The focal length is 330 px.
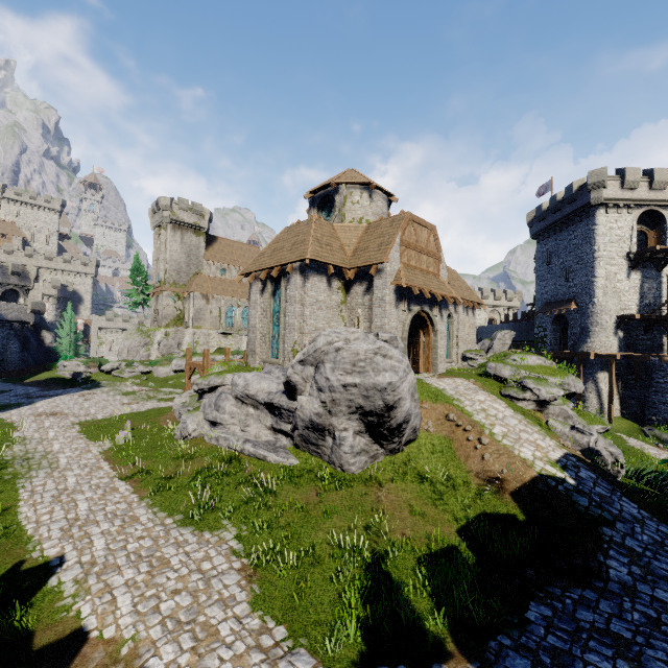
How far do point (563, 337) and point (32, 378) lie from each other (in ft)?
212

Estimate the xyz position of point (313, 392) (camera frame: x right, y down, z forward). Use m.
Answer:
(-0.78, 2.25, 12.74)

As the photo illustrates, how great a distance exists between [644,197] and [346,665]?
41998 millimetres

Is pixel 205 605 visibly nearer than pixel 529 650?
No

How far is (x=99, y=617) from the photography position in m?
6.96

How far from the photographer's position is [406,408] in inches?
488

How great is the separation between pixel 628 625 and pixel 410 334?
16.3 metres

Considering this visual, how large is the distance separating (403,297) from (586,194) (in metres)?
27.4

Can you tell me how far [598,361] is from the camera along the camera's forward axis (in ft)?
99.1

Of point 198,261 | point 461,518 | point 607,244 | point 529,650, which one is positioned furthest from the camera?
point 198,261

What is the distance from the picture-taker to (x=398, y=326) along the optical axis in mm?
17859

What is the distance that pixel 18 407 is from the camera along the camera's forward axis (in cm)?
2636

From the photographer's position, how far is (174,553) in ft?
29.3

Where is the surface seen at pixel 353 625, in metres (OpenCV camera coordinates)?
(0.38, 5.79, 6.63)

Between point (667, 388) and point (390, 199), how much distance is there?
86.5 ft

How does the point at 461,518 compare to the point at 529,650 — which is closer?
the point at 529,650

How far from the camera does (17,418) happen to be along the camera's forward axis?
22547 millimetres

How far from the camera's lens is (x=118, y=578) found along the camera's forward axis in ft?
26.1

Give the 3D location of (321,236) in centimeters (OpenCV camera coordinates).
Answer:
(-68, -552, 1888)

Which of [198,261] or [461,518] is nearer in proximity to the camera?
[461,518]

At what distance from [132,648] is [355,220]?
67.3 feet

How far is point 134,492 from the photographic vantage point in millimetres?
12336

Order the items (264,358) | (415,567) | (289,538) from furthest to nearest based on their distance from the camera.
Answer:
(264,358) > (289,538) > (415,567)
